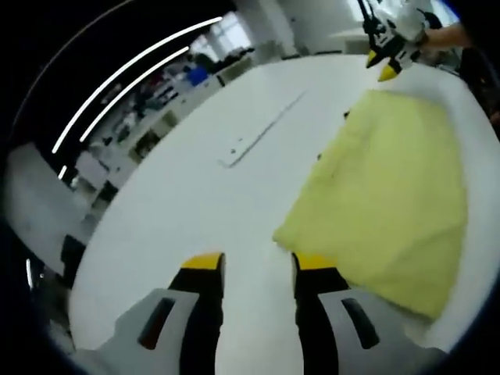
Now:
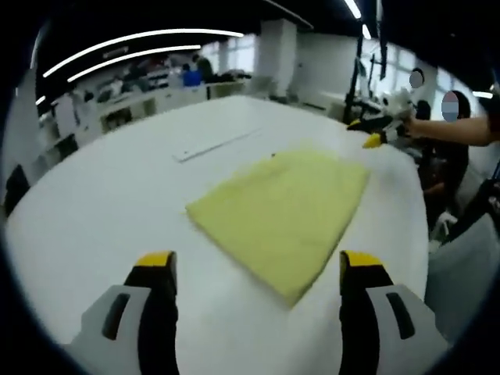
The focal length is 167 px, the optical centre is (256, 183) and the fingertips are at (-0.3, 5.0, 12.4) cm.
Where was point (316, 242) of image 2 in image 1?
[447, 229]
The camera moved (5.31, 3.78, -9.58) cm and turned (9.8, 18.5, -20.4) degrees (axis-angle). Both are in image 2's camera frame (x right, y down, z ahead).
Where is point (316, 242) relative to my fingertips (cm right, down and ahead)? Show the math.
In image 1: (447, 229)
Lens distortion: too large to triangulate
Estimated depth: about 21.0 cm
Right of the camera: about 8.3 cm
Down from the camera: about 8.1 cm
Offset = (right, down, depth) - fingertips = (8.3, 8.1, 21.0) - (-0.3, 5.0, 12.4) = (8.6, 3.1, 8.6) cm
Between the fingers? no
